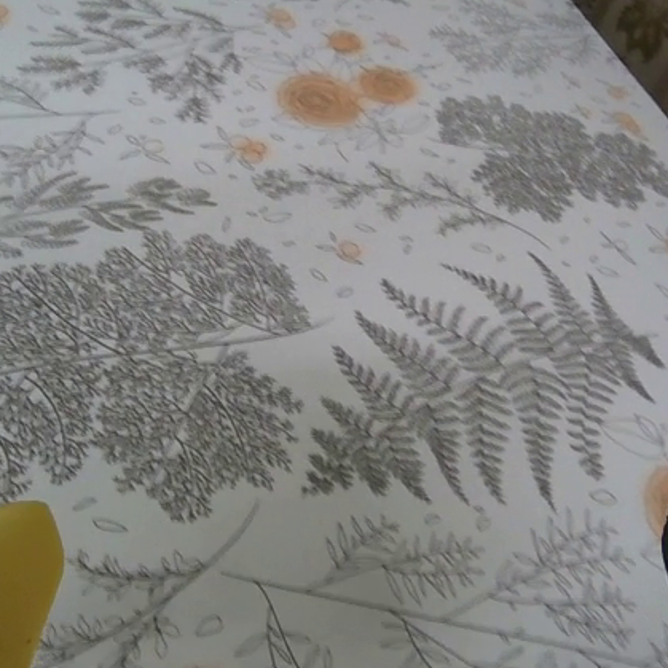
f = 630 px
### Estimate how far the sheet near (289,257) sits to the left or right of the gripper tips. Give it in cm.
2.8 left

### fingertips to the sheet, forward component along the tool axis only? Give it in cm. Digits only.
15.7

